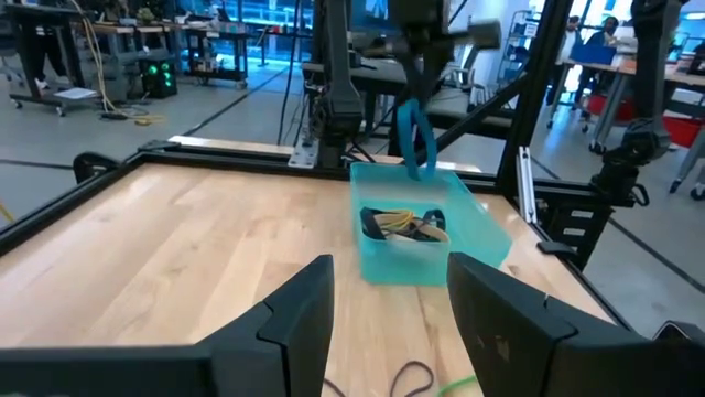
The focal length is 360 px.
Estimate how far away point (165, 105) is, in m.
4.32
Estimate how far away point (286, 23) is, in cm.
511.8
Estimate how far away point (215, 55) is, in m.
5.39
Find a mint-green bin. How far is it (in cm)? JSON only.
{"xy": [398, 263], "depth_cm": 41.9}
